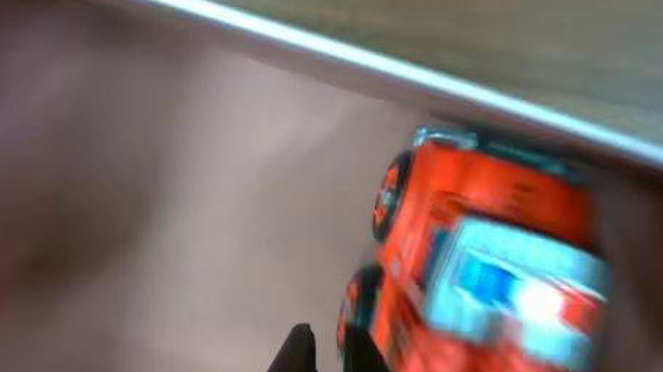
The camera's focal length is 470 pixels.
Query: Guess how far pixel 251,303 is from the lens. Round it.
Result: 7 inches.
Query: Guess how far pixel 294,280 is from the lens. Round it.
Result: 7 inches.
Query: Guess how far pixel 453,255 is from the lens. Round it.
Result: 4 inches.
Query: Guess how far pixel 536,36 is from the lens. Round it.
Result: 6 inches.
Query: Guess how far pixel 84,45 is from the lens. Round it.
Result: 7 inches.
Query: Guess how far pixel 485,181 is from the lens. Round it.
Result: 5 inches.
